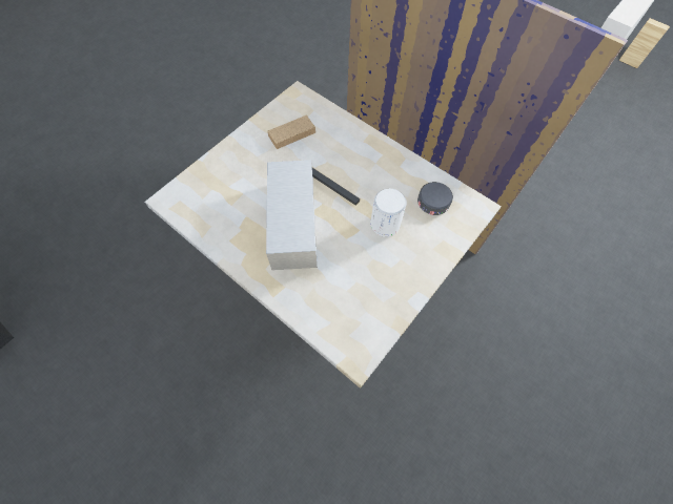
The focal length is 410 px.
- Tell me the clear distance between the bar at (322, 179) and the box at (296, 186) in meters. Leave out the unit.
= 0.011
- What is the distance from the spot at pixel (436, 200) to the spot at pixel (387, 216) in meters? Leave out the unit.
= 0.175
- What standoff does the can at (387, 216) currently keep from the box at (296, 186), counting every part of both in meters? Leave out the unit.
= 0.139
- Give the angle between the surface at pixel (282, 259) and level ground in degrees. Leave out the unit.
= 90
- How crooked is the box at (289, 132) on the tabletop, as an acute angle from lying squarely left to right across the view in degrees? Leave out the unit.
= 30
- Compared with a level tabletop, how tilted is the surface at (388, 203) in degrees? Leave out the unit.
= 0
